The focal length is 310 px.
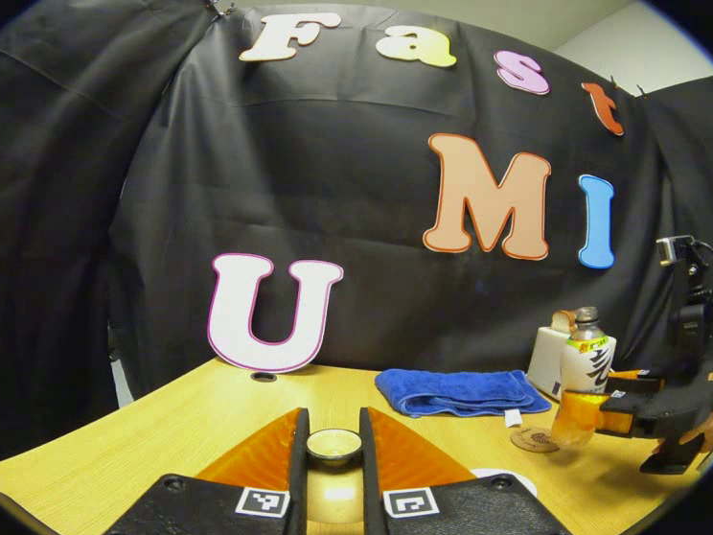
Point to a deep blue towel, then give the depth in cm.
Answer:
[457,391], 51.8 cm

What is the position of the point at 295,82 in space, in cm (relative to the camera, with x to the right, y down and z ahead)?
(-15.6, -57.4, 68.5)

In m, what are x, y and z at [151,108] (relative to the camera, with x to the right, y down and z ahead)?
(-0.469, -0.429, 0.506)

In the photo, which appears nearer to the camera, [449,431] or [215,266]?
[449,431]

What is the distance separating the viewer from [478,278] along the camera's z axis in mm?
668

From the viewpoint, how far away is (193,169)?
2.039ft

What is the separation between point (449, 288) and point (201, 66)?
95.5 cm

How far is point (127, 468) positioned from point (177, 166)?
66.5 cm

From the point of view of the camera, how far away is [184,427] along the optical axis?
30.8 cm

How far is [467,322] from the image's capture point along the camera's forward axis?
0.677 m

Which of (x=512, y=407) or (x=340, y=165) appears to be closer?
(x=512, y=407)

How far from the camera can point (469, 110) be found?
2.228 feet

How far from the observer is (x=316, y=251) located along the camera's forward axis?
691mm

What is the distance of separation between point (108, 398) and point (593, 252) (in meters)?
1.277

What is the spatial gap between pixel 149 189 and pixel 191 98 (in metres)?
0.312

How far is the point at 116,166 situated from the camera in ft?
1.485

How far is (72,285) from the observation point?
0.390 meters
